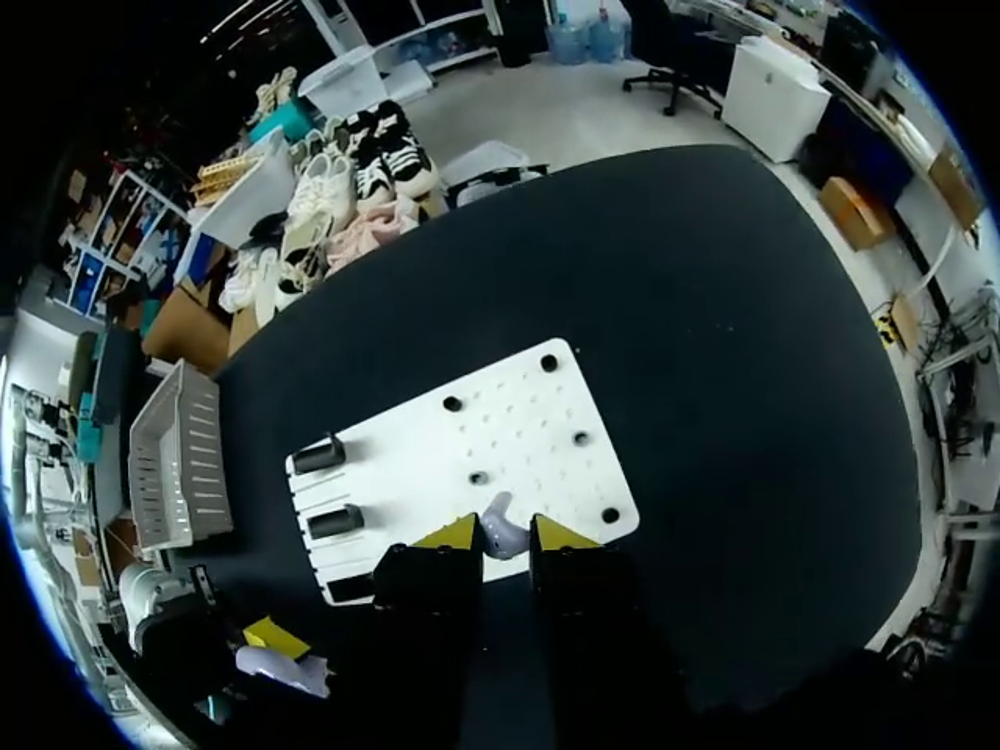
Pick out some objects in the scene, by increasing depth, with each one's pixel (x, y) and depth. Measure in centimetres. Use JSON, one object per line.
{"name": "white plastic board", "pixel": [528, 425], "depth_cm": 24.4}
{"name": "white sneaker", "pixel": [302, 269], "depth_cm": 59.0}
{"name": "black and white sneaker", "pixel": [413, 172], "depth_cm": 60.8}
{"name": "black and white sneaker", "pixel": [374, 183], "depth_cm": 62.4}
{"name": "white sneaker", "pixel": [324, 199], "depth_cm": 63.2}
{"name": "white sneaker", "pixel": [238, 292], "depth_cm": 67.1}
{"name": "cardboard box", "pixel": [244, 327], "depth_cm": 69.4}
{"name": "black and white sneaker", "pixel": [360, 128], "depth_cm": 70.2}
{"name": "white plastic basket", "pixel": [491, 155], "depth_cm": 127.4}

